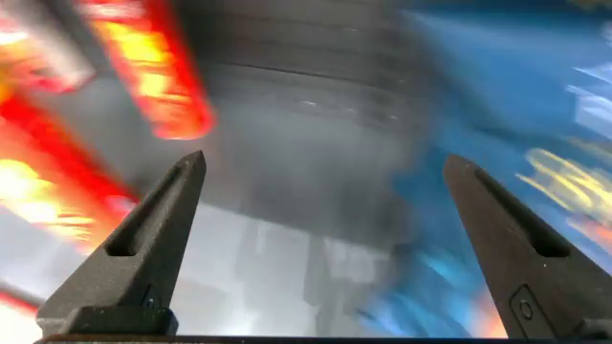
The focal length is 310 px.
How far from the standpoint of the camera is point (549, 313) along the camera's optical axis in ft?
0.23

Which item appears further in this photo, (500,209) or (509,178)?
(509,178)

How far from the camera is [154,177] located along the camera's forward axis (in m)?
0.37

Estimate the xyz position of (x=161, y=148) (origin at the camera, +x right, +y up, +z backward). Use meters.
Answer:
(-0.181, 0.028, -0.394)

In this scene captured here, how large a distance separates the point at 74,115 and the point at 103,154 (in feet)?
0.36

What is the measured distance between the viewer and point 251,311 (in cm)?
27.6

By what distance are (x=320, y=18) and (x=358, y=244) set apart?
8.94 inches

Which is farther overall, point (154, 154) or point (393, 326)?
point (154, 154)

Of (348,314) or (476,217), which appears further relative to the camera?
(348,314)

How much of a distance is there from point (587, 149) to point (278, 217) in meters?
0.25

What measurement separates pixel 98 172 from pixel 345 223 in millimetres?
234

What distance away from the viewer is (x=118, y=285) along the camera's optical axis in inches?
2.62

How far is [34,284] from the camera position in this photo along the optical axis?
0.993ft

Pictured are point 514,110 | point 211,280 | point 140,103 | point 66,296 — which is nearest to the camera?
point 66,296

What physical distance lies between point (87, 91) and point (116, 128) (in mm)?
115

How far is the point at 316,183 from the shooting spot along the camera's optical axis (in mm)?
357

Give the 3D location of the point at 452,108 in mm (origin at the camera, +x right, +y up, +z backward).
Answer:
(91, 38, -191)

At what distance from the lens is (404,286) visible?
236mm

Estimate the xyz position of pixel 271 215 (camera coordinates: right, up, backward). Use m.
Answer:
(-0.036, -0.048, -0.336)

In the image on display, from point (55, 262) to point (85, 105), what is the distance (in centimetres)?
24.6

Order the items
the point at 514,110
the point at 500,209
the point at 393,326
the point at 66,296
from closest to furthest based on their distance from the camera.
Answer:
the point at 66,296
the point at 500,209
the point at 514,110
the point at 393,326

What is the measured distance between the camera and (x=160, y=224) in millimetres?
84

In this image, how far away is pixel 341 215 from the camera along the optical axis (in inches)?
13.00
